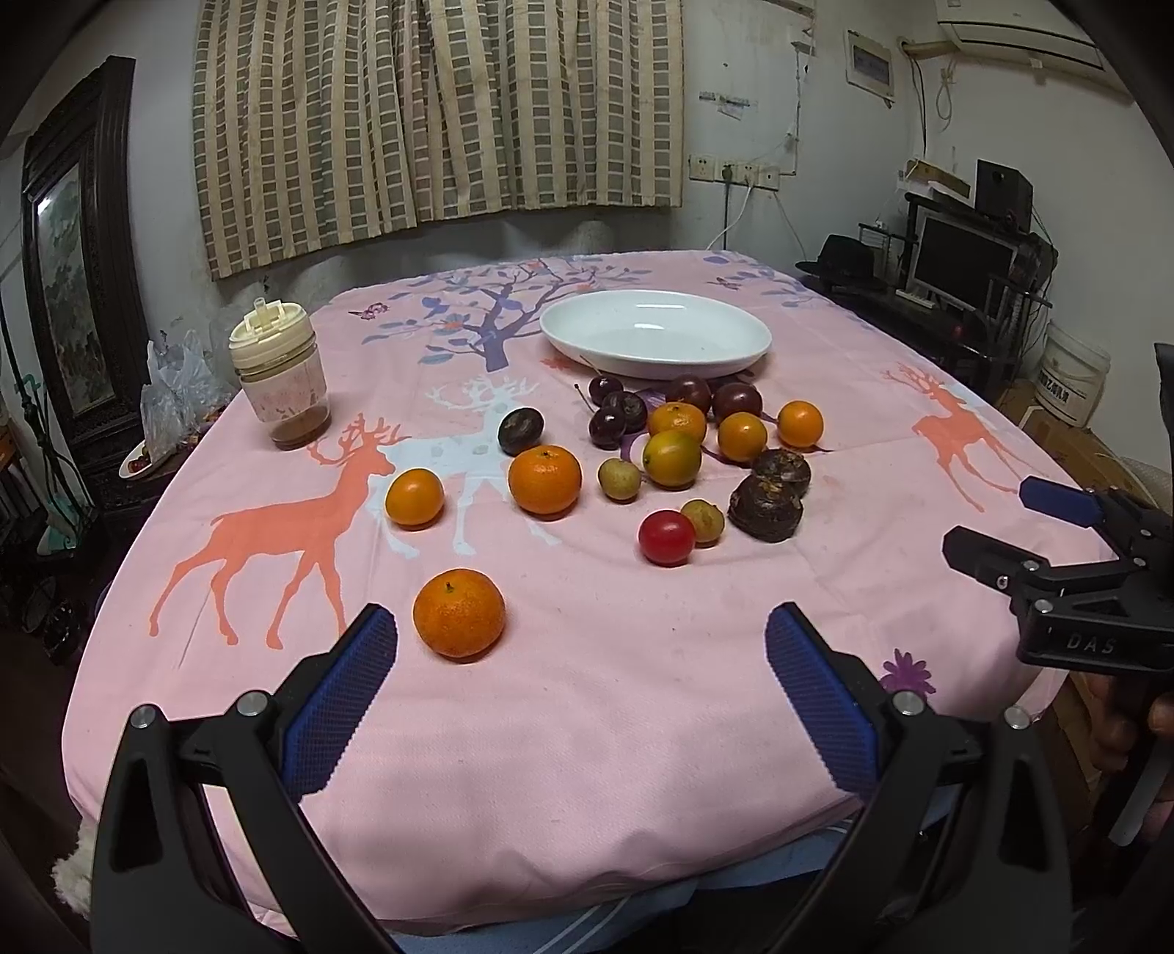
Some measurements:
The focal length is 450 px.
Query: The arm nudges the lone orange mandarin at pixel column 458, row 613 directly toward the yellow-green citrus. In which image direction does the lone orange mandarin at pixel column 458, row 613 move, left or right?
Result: Right.
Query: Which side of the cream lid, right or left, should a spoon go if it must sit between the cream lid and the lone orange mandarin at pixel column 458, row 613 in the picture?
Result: Right.
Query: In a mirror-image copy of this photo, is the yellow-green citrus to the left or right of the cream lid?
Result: Left.
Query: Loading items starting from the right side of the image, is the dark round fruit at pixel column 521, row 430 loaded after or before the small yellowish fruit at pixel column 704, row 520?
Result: After.
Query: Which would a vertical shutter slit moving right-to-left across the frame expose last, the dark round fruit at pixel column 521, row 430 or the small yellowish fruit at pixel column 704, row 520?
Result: The dark round fruit.
